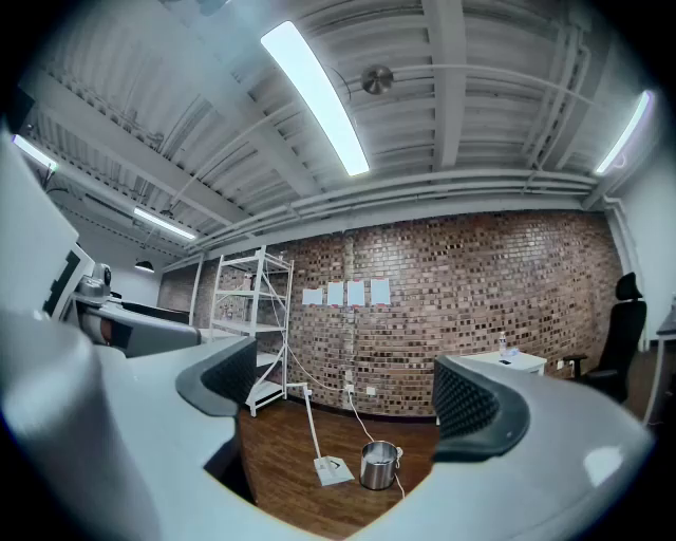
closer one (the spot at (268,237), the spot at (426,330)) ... The spot at (426,330)
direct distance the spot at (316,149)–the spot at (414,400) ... 3.0 meters
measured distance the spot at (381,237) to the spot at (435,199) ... 0.9 meters
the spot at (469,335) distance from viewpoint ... 1.3 meters
